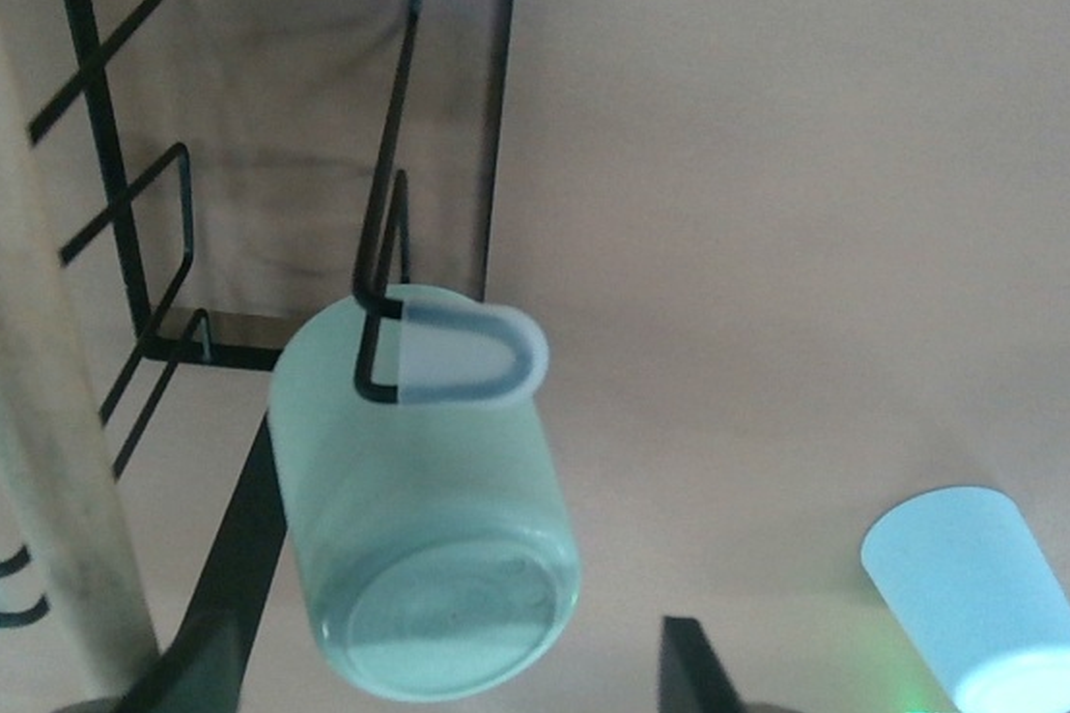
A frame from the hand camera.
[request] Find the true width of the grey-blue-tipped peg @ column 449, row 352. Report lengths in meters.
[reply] The grey-blue-tipped peg @ column 449, row 352: about 0.061 meters.
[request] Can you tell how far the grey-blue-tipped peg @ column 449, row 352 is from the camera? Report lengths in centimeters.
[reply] Depth: 12.1 centimeters.
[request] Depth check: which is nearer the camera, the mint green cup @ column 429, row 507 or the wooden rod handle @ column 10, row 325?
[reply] The wooden rod handle.
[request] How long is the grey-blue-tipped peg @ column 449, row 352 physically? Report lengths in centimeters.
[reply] Approximately 9.4 centimeters.
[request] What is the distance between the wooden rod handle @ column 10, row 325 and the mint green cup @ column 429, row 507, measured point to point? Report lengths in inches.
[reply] Roughly 3.1 inches.
